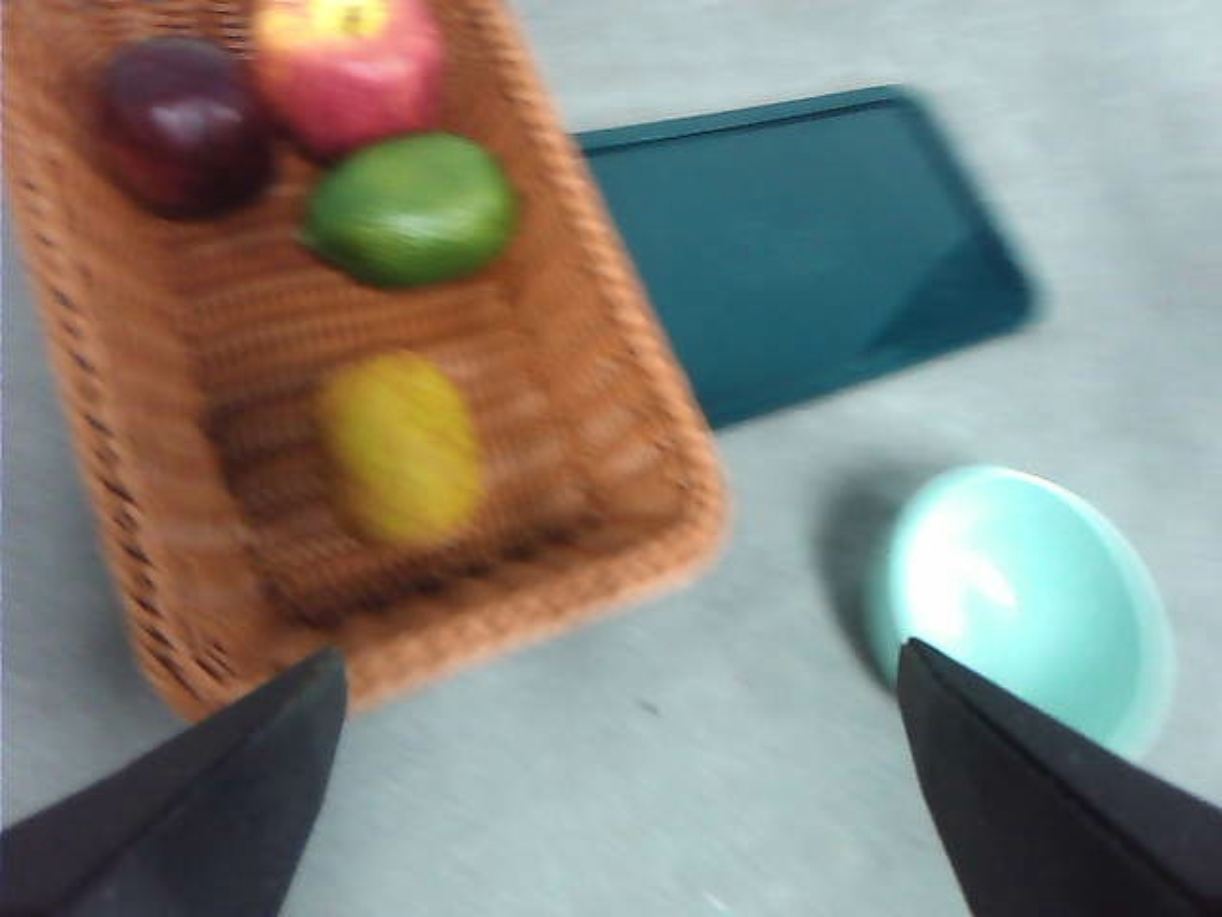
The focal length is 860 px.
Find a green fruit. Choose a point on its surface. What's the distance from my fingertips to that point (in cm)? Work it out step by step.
Where the fingertips would meet: pixel (632, 667), depth ≈ 12.3 cm
Green fruit: pixel (415, 209), depth ≈ 32.7 cm
Ahead = object depth - fingertip depth = 32.7 - 12.3 = 20.4 cm
Right of the fingertips ≈ -8.0 cm
Down from the fingertips ≈ -12.4 cm
Straight-line distance = sqrt(ahead^2 + right^2 + down^2) = sqrt(20.4^2 + (-8.0)^2 + (-12.4)^2) = 25.2 cm
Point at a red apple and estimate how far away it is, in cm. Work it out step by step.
Pixel: (348, 71)
Edge pixels: (258, 78), (440, 78)
Apparent size = 440 - 258 = 182 px
Actual size ≈ 6.7 cm
Distance from the camera = focal length * actual size / apparent size = 860 * 6.7 / 182 = 31.7 cm
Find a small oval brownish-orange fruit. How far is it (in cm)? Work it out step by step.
Pixel: (398, 449)
Edge pixels: (378, 358), (429, 546)
Apparent size = sqrt((429 - 378)^2 + (546 - 358)^2) = 195 px
Actual size ≈ 6.8 cm
Distance from the camera = focal length * actual size / apparent size = 860 * 6.8 / 195 = 30.0 cm
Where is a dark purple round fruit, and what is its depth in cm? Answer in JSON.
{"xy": [182, 125], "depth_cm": 30.6}
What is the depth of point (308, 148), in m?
0.348
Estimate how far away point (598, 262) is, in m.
0.337
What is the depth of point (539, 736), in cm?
33.0
